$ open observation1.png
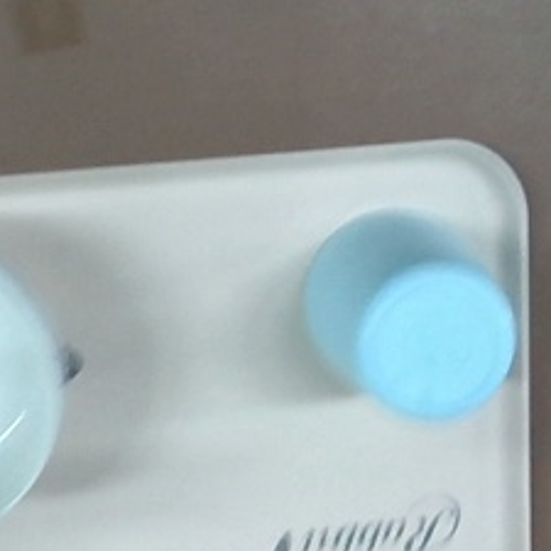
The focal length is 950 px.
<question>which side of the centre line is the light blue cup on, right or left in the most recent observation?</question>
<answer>Right.</answer>
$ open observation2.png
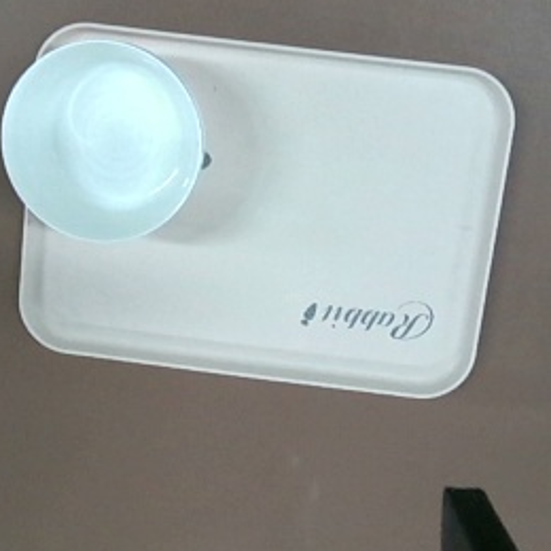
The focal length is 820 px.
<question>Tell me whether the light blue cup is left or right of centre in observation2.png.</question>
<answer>Left.</answer>
